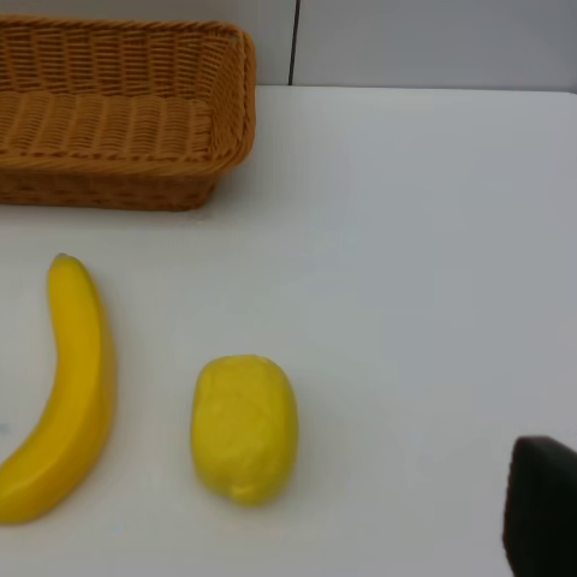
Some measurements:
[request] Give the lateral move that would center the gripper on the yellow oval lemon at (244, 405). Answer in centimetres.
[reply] Right by 1.8 cm.
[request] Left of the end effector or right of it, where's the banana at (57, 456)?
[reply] Left.
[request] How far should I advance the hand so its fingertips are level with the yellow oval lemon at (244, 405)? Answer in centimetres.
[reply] ~22.6 cm.
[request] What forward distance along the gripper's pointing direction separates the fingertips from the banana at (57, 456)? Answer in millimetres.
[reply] ~224 mm.
